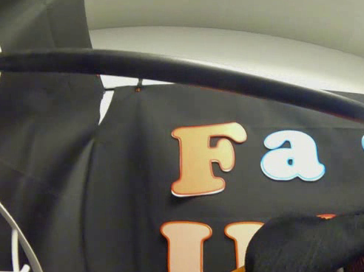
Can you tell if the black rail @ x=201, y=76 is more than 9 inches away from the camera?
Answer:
no
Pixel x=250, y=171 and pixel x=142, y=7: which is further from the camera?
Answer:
pixel x=142, y=7
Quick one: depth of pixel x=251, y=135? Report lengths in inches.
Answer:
32.7 inches
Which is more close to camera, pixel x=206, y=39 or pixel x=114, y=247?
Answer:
pixel x=114, y=247
